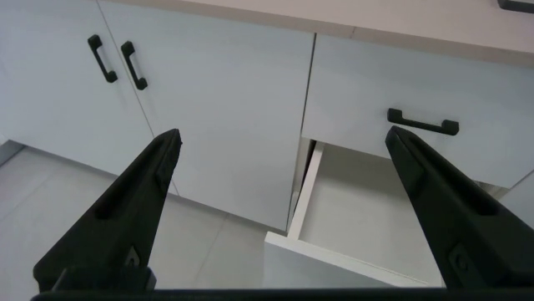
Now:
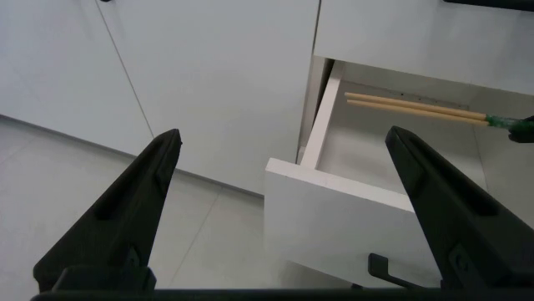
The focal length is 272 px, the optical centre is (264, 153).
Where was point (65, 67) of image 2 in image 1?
[98, 122]
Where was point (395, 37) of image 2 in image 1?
[361, 130]
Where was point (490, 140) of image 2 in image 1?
hidden
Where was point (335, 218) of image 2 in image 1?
[313, 271]
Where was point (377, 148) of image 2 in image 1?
[354, 197]
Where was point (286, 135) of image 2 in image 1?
[281, 183]
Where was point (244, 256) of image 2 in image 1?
[246, 275]
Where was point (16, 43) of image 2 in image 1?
[59, 102]
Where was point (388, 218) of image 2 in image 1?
[346, 275]
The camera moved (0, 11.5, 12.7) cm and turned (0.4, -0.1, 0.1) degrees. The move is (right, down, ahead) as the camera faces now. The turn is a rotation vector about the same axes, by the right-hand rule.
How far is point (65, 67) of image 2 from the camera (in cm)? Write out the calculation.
Same point in image 1: (98, 122)
Lens distortion: small
With the camera's turn undone = (98, 122) rotated by (-0.4, 0.1, -0.1) degrees = (99, 124)
Parallax in y = 124 - 67 = 57 px
Pixels from centre = 124 - 153 = -29 px
Depth = (focal length · move down - pixels from centre · move ahead) / parallax = (272 · 11.5 - (-29) · 12.7) / 57 = (3128 - (-368.3)) / 57 = 3496.3 / 57 = 61.3 cm
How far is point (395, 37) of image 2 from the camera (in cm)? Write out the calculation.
Same point in image 1: (361, 130)
Lens distortion: small
With the camera's turn undone = (361, 130) rotated by (-0.4, 0.1, -0.1) degrees = (361, 132)
Parallax in y = 132 - 37 = 95 px
Pixels from centre = 132 - 153 = -21 px
Depth = (focal length · move down - pixels from centre · move ahead) / parallax = (272 · 11.5 - (-21) · 12.7) / 95 = (3128 - (-266.7)) / 95 = 3394.7 / 95 = 35.7 cm
